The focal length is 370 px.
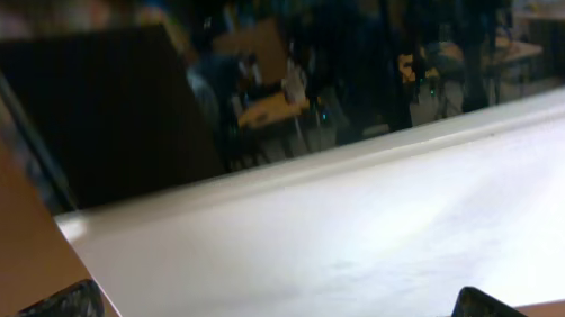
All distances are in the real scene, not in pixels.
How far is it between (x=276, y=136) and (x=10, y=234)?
7.120 feet

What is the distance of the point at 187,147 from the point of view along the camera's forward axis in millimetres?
1347

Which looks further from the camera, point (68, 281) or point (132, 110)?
point (132, 110)

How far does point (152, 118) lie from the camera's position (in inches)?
46.89

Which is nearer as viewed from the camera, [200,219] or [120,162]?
[200,219]

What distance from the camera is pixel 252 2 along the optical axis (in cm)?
246.7

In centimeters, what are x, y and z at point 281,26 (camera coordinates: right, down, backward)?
(-0.3, -88.2, -247.9)

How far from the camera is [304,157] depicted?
2.169ft

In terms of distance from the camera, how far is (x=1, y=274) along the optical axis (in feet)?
1.966

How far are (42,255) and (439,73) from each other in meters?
2.312

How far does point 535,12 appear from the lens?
211.9 cm

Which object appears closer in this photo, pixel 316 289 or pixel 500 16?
pixel 316 289

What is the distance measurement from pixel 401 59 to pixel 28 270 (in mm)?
2242

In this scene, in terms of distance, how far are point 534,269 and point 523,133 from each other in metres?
0.274

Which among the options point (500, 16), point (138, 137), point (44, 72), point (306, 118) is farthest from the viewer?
point (306, 118)

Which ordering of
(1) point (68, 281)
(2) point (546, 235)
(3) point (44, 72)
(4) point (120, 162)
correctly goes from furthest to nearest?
(4) point (120, 162) > (3) point (44, 72) > (1) point (68, 281) > (2) point (546, 235)

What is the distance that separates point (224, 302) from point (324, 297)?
21.4 cm

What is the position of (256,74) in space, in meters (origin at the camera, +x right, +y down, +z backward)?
(-0.187, -0.594, -2.630)

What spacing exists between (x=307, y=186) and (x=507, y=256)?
0.391 m

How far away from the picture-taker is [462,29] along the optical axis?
2.220 meters

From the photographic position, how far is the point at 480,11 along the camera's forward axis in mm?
2173

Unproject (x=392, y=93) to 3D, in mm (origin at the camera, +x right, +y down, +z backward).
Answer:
(731, -429, -2442)

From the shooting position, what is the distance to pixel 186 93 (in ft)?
4.742
